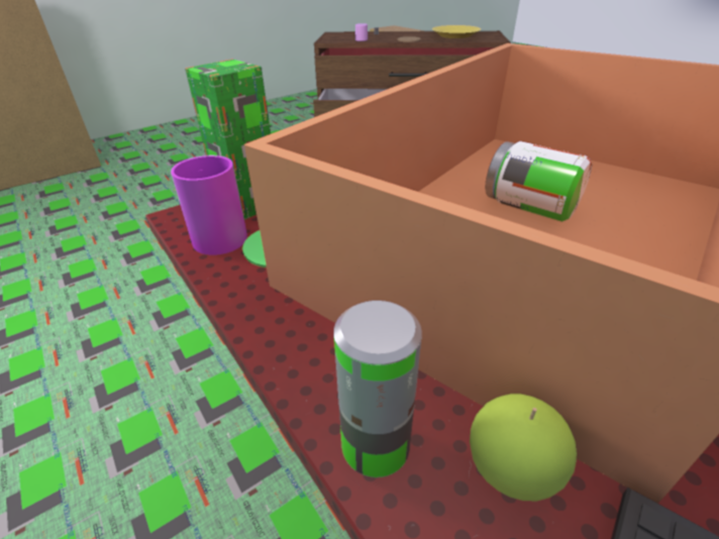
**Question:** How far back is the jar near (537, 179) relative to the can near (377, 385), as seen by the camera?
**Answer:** 31.5 cm

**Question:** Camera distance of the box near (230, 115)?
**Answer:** 54.2 cm

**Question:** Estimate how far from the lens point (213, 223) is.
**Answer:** 53.0 cm

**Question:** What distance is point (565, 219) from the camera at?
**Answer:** 58.4 cm

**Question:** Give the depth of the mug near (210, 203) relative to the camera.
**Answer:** 51.4 cm

